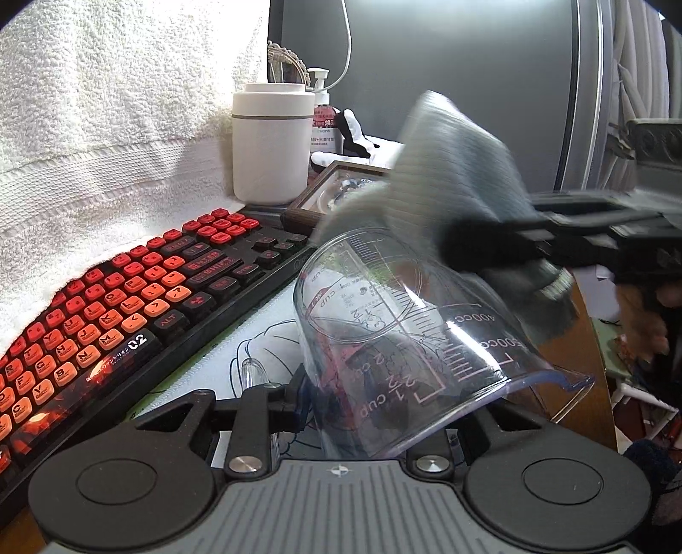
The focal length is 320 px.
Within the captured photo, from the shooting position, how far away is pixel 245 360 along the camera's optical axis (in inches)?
6.88

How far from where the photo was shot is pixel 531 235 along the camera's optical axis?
3.87 inches

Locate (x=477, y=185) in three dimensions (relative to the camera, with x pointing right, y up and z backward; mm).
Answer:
(51, 41, -108)

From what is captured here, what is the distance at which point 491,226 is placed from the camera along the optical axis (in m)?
0.11

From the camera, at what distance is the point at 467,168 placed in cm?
10.6

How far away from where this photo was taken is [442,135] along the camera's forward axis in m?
0.10

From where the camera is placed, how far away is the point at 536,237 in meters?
0.10

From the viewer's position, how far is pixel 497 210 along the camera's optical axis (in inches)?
4.28

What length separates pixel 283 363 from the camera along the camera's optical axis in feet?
0.58

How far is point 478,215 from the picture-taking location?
10.7 centimetres
